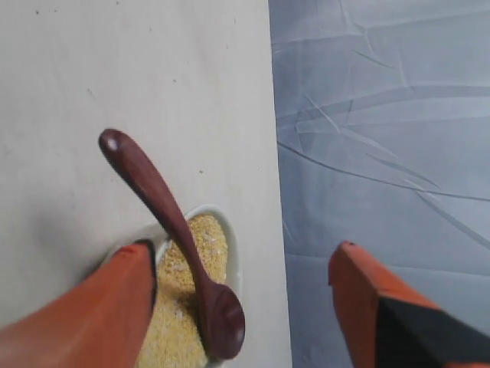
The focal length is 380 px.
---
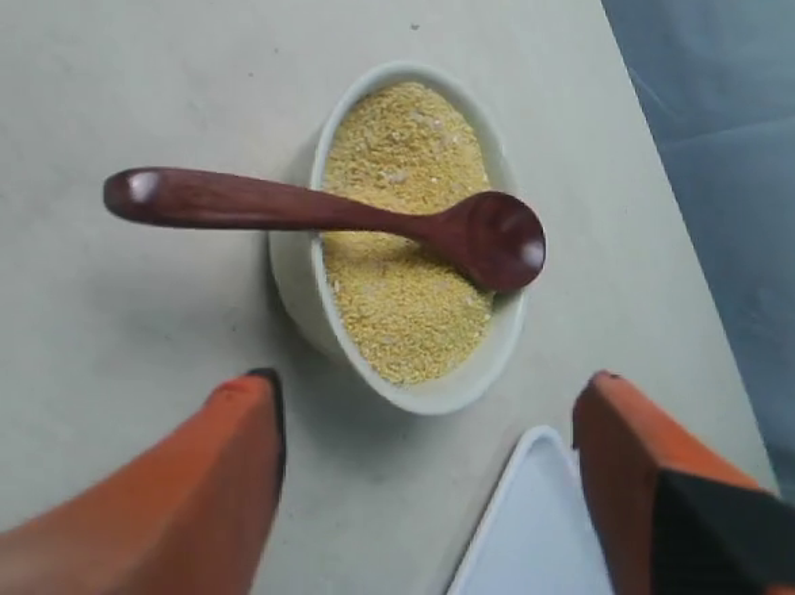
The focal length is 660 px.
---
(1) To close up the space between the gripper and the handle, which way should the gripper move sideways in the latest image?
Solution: Left.
